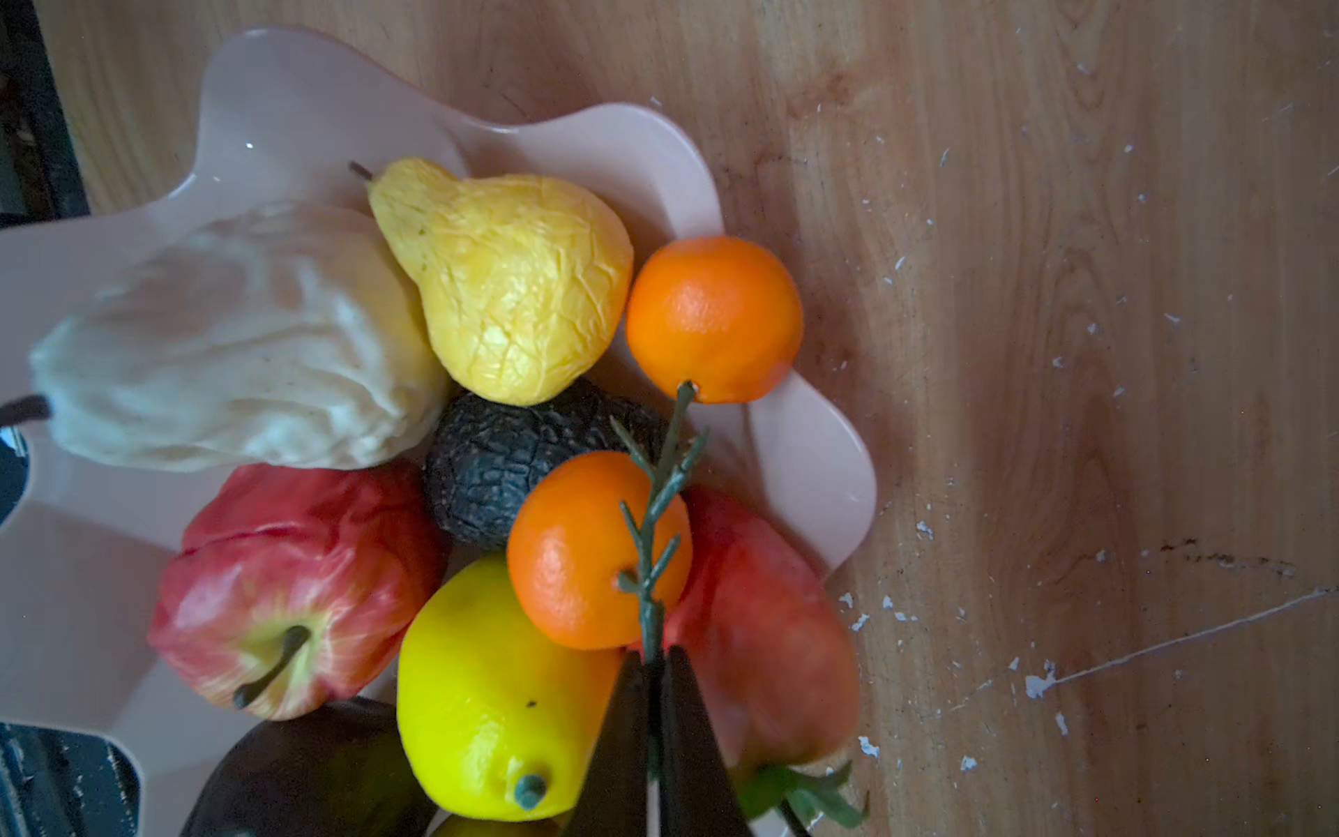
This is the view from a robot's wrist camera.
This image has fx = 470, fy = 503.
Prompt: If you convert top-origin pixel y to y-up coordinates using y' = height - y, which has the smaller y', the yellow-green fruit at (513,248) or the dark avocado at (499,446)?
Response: the dark avocado

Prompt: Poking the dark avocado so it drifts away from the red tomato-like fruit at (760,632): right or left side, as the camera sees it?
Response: right

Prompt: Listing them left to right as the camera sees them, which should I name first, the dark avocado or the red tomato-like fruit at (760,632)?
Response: the dark avocado

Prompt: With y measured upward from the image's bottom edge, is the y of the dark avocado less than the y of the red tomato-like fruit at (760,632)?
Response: no

